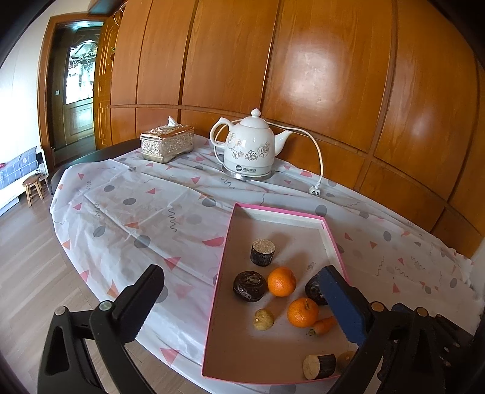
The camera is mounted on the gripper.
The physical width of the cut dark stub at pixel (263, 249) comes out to 3cm.
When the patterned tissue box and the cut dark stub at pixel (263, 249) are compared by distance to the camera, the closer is the cut dark stub.
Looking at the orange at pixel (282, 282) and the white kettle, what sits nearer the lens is the orange.
